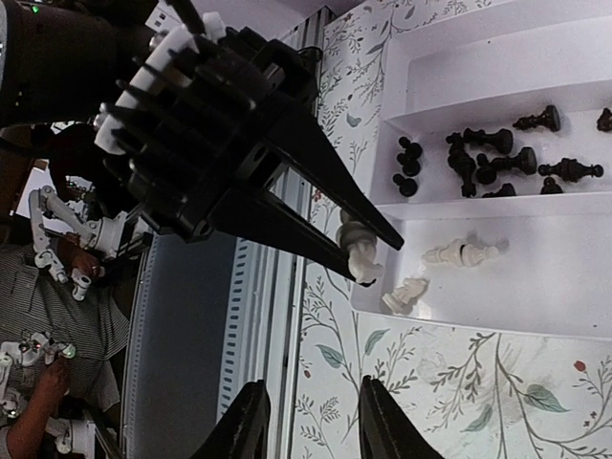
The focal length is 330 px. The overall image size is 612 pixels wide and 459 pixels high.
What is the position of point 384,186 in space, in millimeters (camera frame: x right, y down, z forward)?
(61, -32, 253)

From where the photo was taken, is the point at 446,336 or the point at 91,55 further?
the point at 446,336

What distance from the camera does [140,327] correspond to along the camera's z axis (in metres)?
0.620

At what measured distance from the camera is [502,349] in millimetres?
174

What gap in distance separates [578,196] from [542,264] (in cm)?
5.1

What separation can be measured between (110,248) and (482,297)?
3.255 ft

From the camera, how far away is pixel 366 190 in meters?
0.297

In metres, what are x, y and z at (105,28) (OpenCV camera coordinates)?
(-0.092, -0.091, 0.110)

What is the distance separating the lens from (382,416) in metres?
0.069

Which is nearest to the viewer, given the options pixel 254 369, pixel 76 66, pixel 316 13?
pixel 76 66

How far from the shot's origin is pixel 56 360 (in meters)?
0.728

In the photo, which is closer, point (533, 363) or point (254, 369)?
point (533, 363)

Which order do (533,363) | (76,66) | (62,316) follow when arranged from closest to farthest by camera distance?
(76,66), (533,363), (62,316)

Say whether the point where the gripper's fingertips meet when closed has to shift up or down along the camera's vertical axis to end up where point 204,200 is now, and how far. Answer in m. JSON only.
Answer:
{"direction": "up", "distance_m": 0.063}

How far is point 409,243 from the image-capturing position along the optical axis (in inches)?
9.74

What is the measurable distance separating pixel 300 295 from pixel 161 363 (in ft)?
1.142

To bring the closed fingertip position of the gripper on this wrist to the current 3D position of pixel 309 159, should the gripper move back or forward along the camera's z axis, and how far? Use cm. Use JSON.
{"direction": "forward", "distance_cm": 3.7}

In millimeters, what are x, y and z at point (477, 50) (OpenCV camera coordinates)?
(161, -168, 249)

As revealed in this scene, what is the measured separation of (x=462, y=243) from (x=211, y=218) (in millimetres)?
162

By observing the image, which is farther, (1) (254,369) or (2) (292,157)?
(1) (254,369)

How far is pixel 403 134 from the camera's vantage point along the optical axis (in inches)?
10.60

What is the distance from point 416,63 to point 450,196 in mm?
161

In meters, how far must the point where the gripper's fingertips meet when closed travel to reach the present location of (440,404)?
0.148

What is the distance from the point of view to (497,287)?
0.188 m

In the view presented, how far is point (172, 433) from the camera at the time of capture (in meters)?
0.409

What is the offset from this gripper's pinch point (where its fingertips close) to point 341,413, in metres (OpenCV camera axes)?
(0.027, 0.101, 0.146)

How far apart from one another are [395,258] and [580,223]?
143 millimetres
